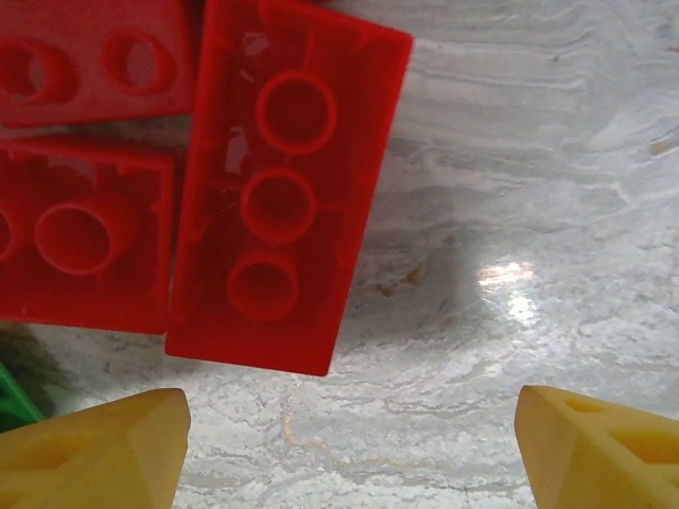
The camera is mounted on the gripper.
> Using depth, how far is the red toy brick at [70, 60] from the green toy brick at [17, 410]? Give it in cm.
8 cm
